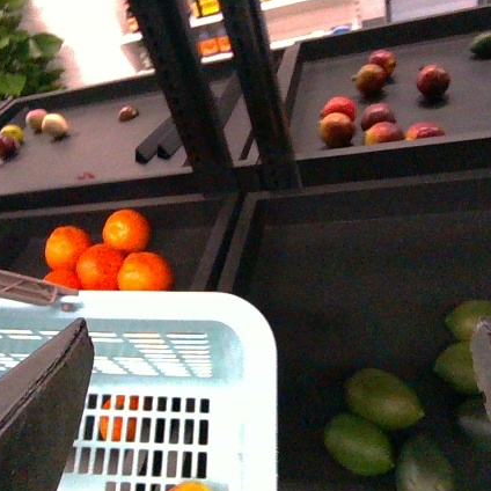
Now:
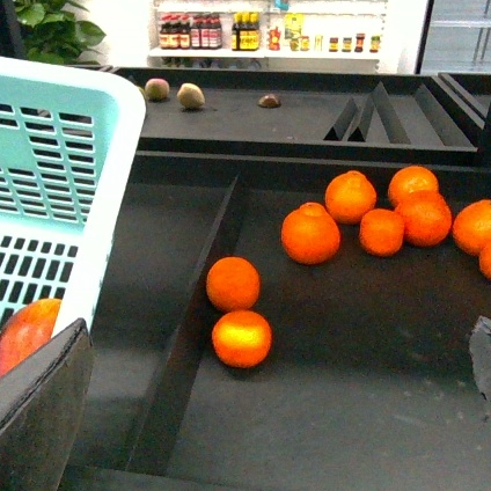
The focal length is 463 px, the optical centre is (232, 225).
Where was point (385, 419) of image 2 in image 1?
out of view
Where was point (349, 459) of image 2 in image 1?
out of view
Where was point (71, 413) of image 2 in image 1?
on the gripper
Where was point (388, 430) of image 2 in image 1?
out of view
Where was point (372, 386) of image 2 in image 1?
out of view
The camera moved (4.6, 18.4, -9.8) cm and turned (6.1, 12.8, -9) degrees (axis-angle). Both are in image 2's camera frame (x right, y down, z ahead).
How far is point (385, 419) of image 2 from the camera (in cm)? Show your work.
Same point in image 1: out of view, so can't triangulate
Depth by eye ≈ 53.1 cm
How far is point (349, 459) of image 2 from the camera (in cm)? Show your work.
Same point in image 1: out of view, so can't triangulate
Depth by eye ≈ 49.1 cm
